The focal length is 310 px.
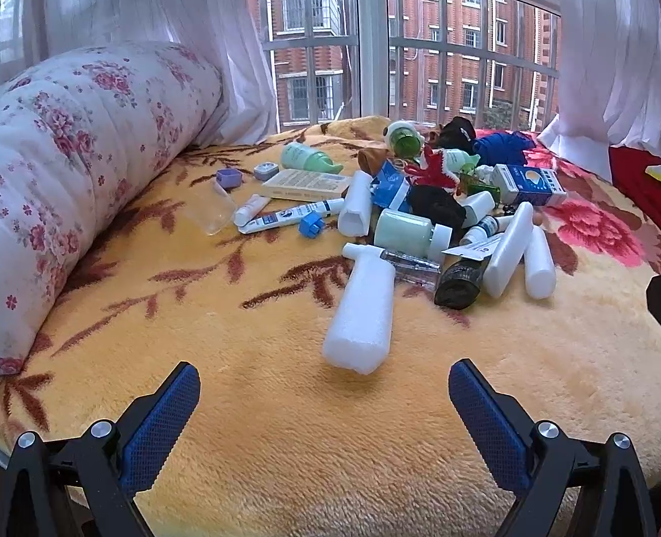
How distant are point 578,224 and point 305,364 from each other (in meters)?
0.427

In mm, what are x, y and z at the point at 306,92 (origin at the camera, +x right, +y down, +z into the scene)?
(-58, -447, 695)

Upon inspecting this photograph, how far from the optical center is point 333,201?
33.5cm

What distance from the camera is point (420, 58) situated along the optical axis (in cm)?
61.9

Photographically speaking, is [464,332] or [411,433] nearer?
[411,433]

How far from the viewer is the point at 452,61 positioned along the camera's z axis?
61.0 centimetres

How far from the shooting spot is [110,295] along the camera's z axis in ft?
0.764

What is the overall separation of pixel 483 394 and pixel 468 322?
0.411ft

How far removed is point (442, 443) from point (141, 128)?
1.476ft

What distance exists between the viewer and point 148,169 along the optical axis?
0.381 metres

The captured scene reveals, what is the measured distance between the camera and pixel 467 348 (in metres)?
0.179

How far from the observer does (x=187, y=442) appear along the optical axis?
0.130m

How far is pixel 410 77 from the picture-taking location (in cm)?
65.4

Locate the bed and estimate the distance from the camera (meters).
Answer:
[304,437], 0.137 meters

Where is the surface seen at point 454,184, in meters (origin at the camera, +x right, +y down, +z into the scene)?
(0.146, -0.101, 0.338)

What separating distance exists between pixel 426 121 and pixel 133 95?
676 mm

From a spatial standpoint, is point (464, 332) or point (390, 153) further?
point (390, 153)

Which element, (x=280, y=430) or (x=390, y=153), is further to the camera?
(x=390, y=153)
